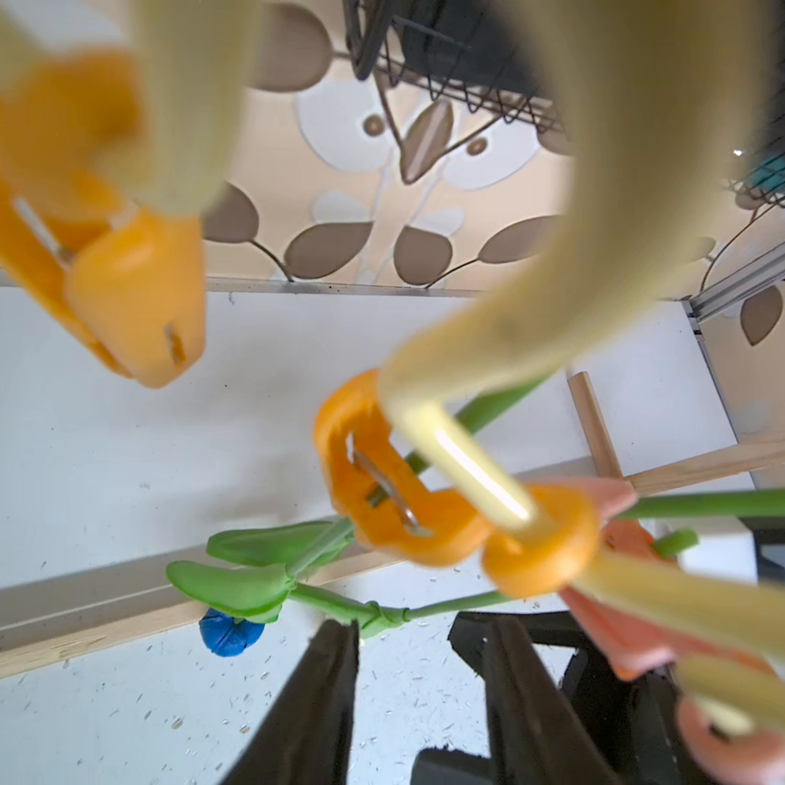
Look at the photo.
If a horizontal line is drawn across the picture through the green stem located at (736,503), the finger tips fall below it.
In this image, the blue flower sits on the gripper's left.
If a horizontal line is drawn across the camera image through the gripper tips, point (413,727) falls below it.
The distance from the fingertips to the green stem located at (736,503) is 10.8 centimeters.
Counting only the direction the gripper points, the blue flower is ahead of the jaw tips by 14.2 centimeters.
